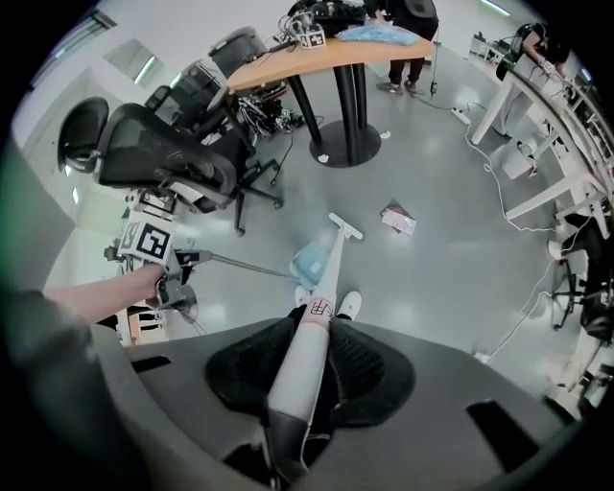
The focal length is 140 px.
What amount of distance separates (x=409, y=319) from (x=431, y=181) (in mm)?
939

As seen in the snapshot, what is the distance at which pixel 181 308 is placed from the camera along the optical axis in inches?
53.06

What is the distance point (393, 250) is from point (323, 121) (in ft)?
4.476

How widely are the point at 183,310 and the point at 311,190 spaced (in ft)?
6.441

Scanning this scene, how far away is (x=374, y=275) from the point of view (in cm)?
82.7

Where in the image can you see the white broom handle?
[309,345]

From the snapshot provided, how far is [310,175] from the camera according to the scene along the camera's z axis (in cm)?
108.2

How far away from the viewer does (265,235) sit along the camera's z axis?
1.110 m

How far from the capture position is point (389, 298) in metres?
0.777

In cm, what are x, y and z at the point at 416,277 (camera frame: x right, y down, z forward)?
(64.6, 18.7, 74.4)

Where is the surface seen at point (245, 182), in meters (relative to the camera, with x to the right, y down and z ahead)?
(-0.525, -0.524, 1.075)

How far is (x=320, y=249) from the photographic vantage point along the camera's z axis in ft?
3.106

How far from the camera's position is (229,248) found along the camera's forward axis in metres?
1.208

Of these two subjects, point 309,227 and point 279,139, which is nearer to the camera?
point 309,227

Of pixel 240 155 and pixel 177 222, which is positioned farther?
pixel 177 222

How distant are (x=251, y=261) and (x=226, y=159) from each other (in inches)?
29.66

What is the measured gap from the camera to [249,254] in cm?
112.6

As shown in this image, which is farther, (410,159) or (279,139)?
(279,139)
